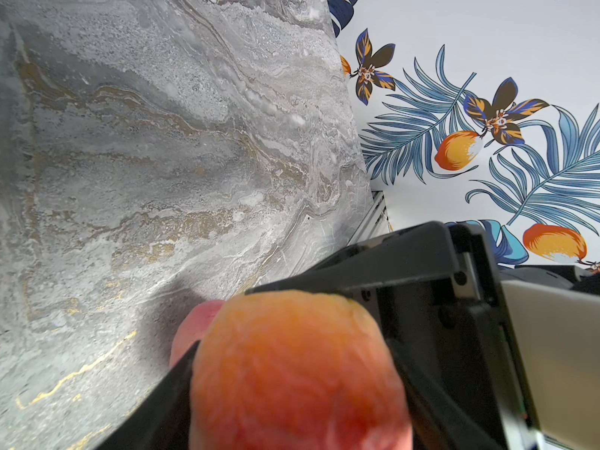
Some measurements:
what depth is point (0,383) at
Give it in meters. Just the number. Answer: 0.154
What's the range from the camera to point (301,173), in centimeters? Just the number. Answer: 39.0
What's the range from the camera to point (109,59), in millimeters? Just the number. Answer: 192
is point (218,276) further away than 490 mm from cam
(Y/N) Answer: N
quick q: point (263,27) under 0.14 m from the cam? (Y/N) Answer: N
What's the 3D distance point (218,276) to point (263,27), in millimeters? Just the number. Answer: 306
